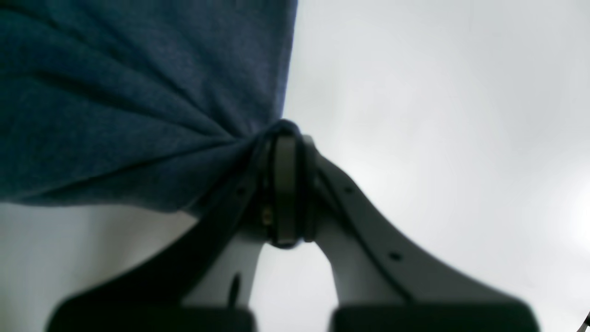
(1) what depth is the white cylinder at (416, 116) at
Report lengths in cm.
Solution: no white cylinder in view
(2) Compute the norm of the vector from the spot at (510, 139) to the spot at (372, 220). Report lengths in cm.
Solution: 25.3cm
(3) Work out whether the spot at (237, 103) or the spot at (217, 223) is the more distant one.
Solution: the spot at (237, 103)
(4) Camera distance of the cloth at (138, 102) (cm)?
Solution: 13.3cm
